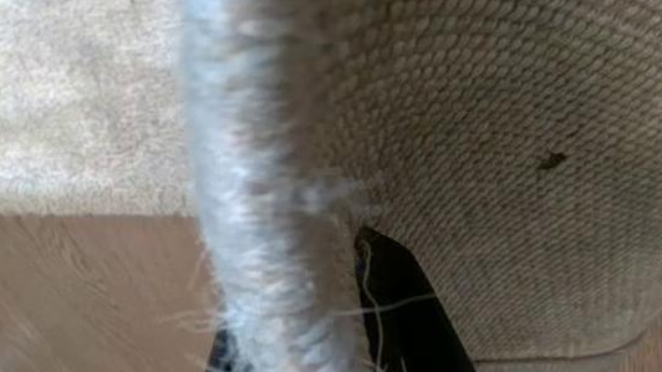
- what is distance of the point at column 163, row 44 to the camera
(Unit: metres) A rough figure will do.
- The camera is 0.43 m from the point at column 163, row 44.
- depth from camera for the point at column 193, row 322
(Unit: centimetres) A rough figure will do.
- Maybe 63 cm.
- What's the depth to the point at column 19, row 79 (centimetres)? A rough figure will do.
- Looks like 49 cm.
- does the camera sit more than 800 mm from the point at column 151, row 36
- No.
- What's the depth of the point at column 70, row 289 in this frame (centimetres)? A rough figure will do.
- 67 cm.
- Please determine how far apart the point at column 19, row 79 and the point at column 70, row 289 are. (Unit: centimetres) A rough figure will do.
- Looks like 23 cm.
